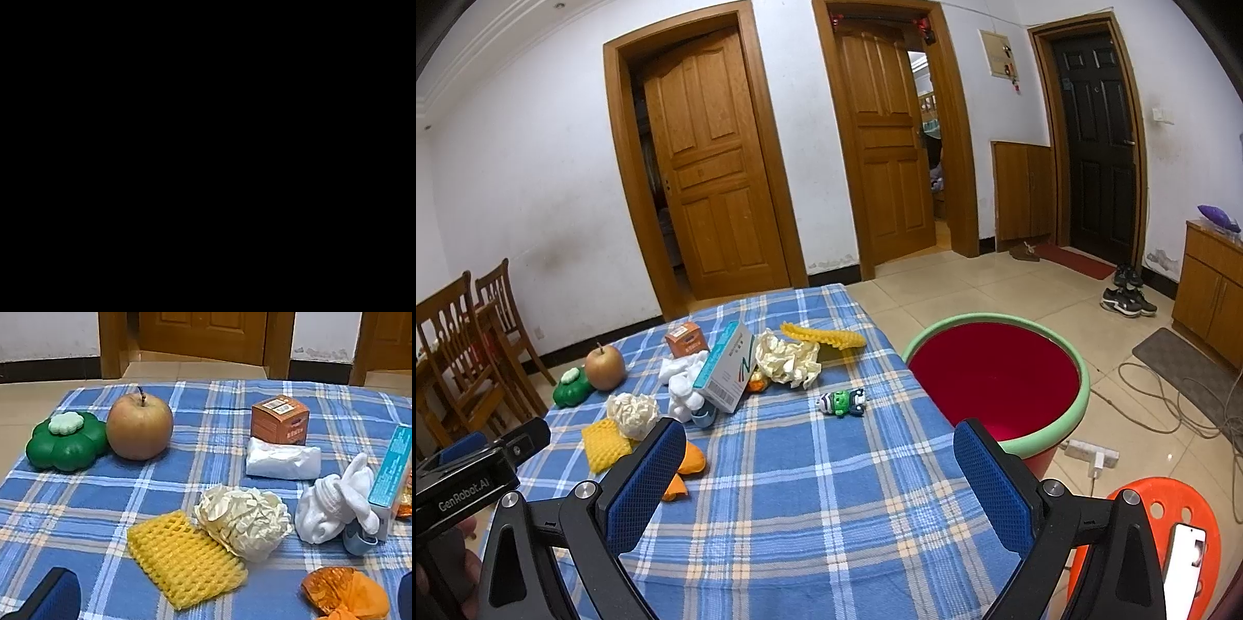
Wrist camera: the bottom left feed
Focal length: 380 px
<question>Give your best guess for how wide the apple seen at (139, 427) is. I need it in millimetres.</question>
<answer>Approx. 65 millimetres.</answer>
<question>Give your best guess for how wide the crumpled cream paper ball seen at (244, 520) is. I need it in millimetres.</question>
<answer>Approx. 63 millimetres.</answer>
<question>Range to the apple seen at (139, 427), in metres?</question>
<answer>Approx. 0.349 metres.</answer>
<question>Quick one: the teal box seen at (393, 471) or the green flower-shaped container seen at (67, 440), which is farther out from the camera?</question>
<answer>The green flower-shaped container.</answer>
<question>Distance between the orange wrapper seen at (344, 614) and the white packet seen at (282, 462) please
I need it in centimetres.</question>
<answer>Approx. 16.8 centimetres.</answer>
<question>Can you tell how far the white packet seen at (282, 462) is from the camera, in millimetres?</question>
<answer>Approx. 359 millimetres.</answer>
